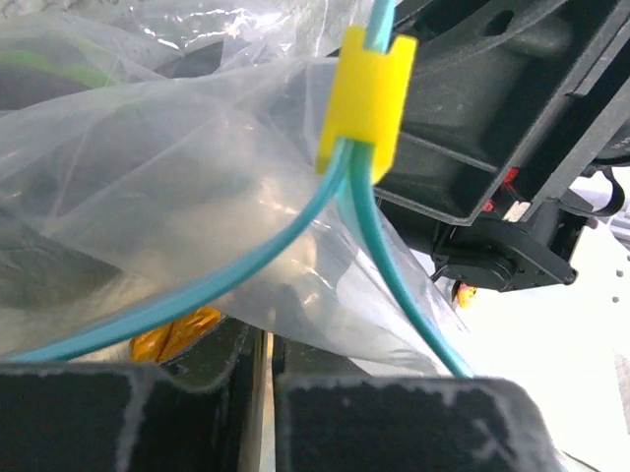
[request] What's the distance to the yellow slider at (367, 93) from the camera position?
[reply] 7.6cm
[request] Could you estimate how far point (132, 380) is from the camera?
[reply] 3.3cm
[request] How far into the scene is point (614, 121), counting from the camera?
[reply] 13.4cm
